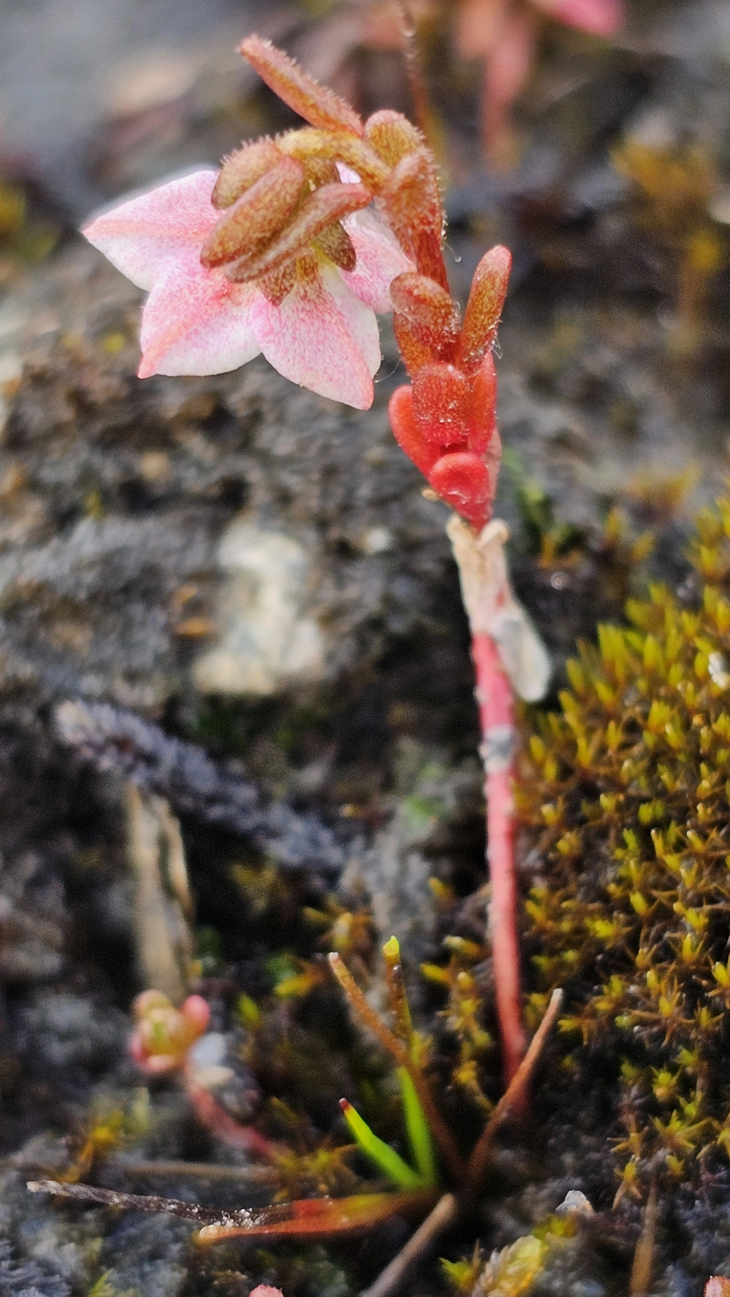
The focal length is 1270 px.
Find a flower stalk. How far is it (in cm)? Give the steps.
Pixel: (318, 331)
Opposite edges: (248, 43), (520, 1055)
Size in pixels = √((520 − 248)² + (1055 − 43)²) = 1048 px
True size ≈ 4.6 cm
Distance from the camera = focal length × true size / size in pixels = 1270 × 4.6 / 1048 = 5.6 cm
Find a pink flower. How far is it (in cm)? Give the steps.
Pixel: (243, 312)
Opposite edges: (82, 231), (378, 338)
Size in pixels = √((378 − 82)² + (338 − 231)²) = 315 px
True size ≈ 1.4 cm
Distance from the camera = focal length × true size / size in pixels = 1270 × 1.4 / 315 = 5.6 cm
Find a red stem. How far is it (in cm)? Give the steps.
Pixel: (500, 841)
Opposite edges: (484, 635), (511, 1078)
Size in pixels = √((511 − 484)² + (1078 − 635)²) = 444 px
True size ≈ 2.3 cm
Distance from the camera = focal length × true size / size in pixels = 1270 × 2.3 / 444 = 6.6 cm
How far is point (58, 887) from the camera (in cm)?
7.3
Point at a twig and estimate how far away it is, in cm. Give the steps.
Pixel: (405, 1063)
Opposite edges: (332, 954), (465, 1172)
Size in pixels = √((465 − 332)² + (1172 − 954)²) = 255 px
True size ≈ 1.2 cm
Distance from the camera = focal length × true size / size in pixels = 1270 × 1.2 / 255 = 6.0 cm
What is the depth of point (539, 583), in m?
0.077
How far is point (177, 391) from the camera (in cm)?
8.0
